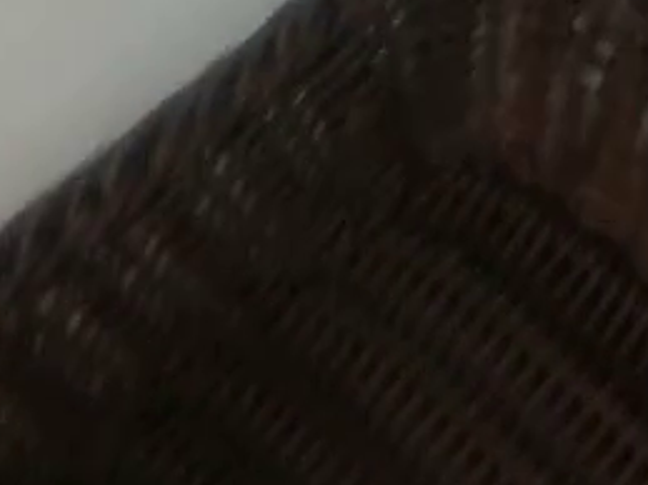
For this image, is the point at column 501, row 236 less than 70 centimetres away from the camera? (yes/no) yes
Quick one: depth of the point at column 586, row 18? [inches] 13.4 inches
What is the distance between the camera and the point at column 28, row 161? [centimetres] 41.4 centimetres
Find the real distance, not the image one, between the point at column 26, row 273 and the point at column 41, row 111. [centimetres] 9.8 centimetres
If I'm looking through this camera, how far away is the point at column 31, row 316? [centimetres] 33.7 centimetres
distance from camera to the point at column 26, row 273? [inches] 13.0 inches
